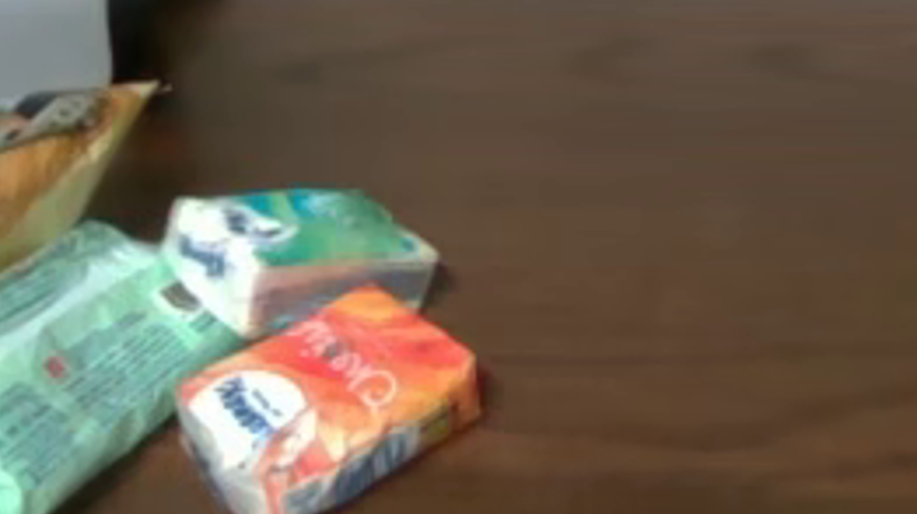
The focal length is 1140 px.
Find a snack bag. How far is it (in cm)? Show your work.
Position in the image: (313, 414)
Opposite edges: (206, 474), (451, 338)
Apparent size = √((451 − 206)² + (474 − 338)²) = 280 px
Real size ≈ 7.6 cm
Depth = focal length × real size ÷ apparent size = 1140 × 7.6 ÷ 280 = 30.9 cm
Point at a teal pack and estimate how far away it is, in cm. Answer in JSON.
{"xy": [33, 375], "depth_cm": 30.4}
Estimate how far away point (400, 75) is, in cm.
52.4
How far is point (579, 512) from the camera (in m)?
0.302
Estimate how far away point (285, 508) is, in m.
0.288
